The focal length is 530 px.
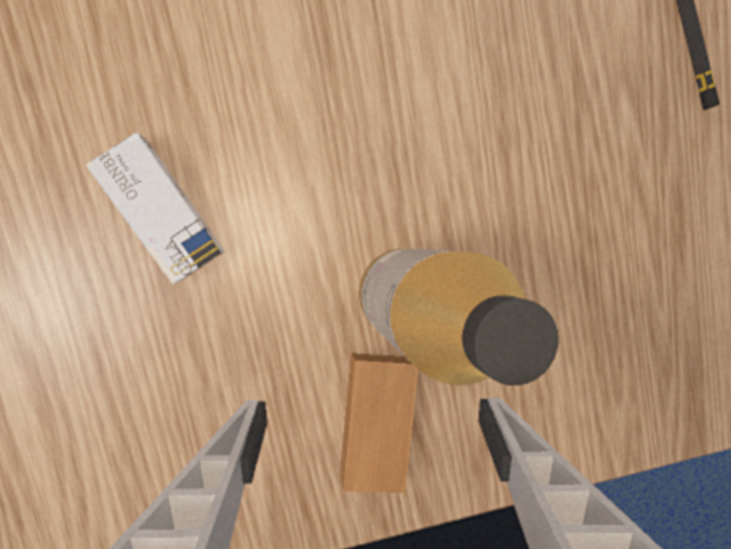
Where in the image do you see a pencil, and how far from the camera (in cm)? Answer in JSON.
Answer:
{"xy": [690, 18], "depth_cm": 35.9}

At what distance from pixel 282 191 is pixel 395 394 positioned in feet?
0.483

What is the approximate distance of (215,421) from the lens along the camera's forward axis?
13.23 inches

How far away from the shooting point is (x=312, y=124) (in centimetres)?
33.4

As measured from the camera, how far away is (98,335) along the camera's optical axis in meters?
0.322

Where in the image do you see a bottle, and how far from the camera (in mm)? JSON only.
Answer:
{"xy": [445, 319], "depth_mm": 201}

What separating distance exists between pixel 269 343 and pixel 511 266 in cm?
17.0

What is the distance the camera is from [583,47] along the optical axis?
358mm

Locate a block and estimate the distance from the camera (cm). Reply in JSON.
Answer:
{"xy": [378, 423], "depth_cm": 32.9}

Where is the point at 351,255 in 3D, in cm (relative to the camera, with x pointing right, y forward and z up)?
(-0.9, 34.3, 1.2)

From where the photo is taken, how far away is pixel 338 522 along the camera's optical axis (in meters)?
0.353

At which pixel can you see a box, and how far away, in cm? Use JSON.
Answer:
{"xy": [155, 207], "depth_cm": 30.0}

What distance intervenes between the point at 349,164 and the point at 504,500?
259mm

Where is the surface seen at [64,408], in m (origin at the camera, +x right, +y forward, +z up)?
(-0.188, 0.321, -0.084)

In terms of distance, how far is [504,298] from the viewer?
7.10 inches

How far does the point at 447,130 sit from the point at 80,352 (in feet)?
0.889

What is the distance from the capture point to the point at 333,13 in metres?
0.332

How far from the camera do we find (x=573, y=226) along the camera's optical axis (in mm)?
365
